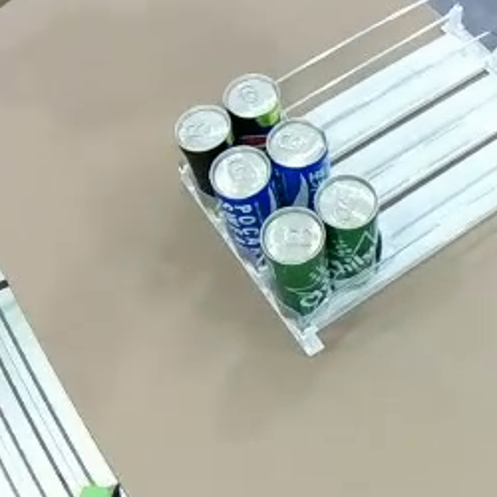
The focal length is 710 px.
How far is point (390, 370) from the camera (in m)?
0.664
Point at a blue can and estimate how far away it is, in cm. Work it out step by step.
Position in the image: (241, 169)
Edge pixels: (218, 207), (276, 200)
Span in the image = sqrt((276 - 218)**2 + (207 - 200)**2) = 58 px
True span ~ 4.9 cm
Distance = focal length * true span / span in the image = 710 * 4.9 / 58 = 60.0 cm
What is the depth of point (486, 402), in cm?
64.4
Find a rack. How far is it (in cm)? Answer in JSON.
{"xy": [440, 126], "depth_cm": 75.2}
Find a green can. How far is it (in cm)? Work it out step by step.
Position in the image: (295, 245)
Edge pixels: (269, 264), (326, 259)
Span in the image = sqrt((326 - 269)**2 + (264 - 259)**2) = 57 px
True span ~ 4.8 cm
Distance = focal length * true span / span in the image = 710 * 4.8 / 57 = 59.8 cm
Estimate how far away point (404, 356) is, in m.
0.667
